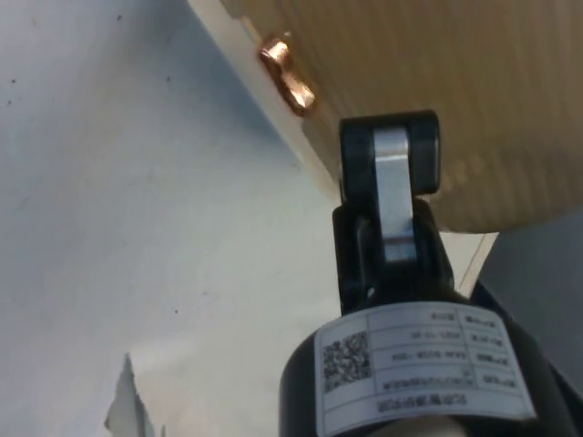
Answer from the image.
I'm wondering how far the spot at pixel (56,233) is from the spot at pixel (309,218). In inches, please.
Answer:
9.2 in.
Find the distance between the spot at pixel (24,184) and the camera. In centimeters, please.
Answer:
45.0 cm.
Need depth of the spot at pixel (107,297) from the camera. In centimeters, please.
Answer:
54.2 cm.
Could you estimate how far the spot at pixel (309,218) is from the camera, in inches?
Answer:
22.0 in.
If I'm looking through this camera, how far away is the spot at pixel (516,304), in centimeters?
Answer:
157.0 cm.
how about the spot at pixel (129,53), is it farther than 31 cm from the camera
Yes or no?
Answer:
Yes.
